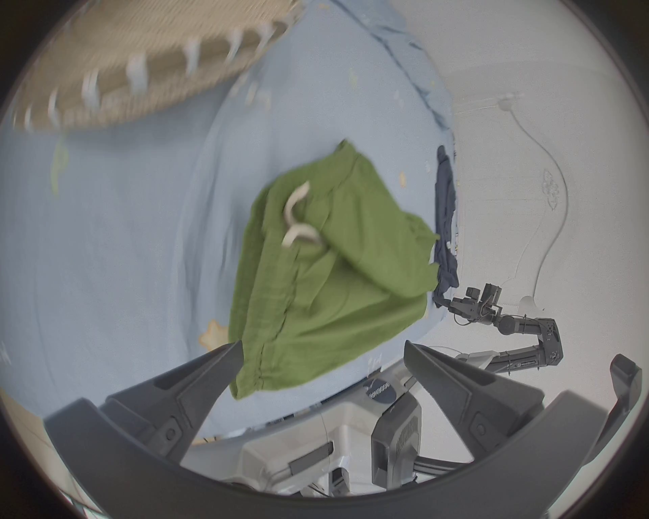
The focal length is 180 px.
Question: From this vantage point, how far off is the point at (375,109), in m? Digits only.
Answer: 0.267

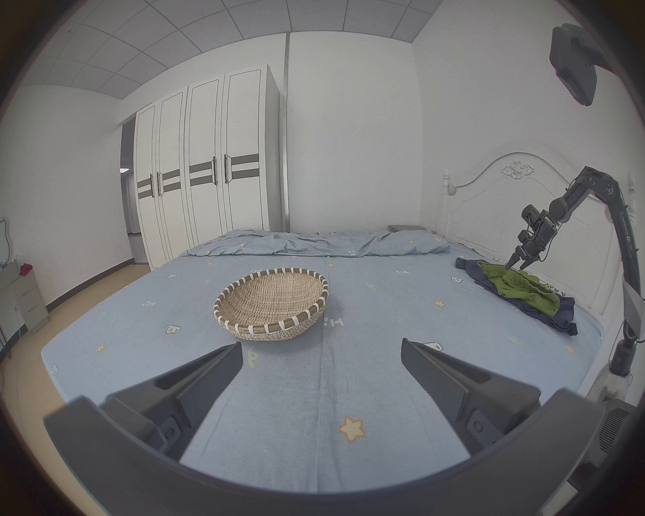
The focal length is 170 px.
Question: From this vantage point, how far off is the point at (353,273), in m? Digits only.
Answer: 0.682

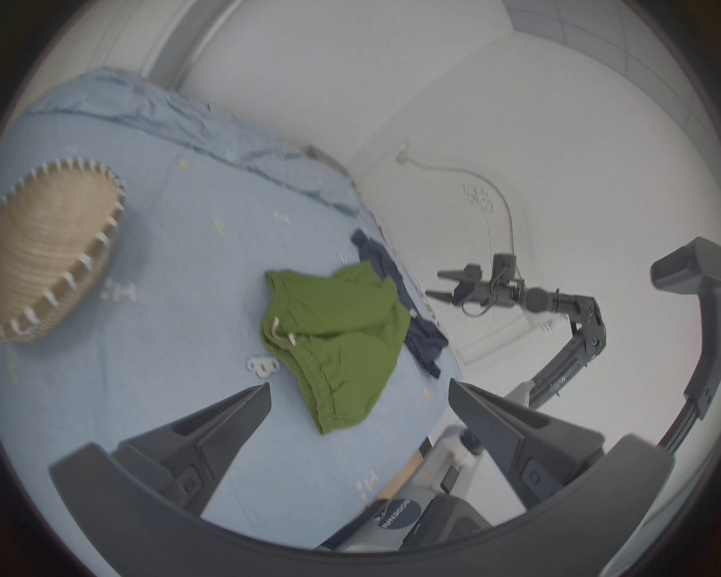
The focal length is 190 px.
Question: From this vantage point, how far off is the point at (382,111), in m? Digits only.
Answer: 1.333

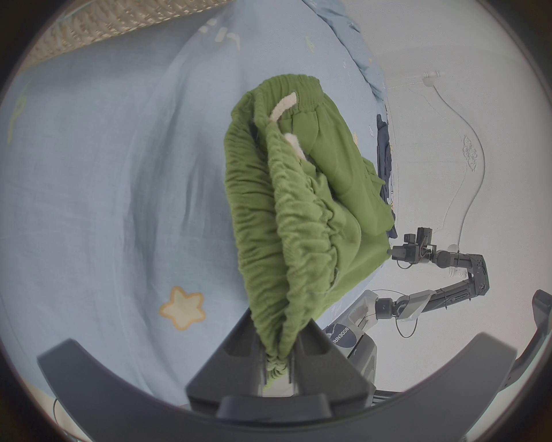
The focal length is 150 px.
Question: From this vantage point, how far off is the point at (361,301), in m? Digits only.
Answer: 0.454

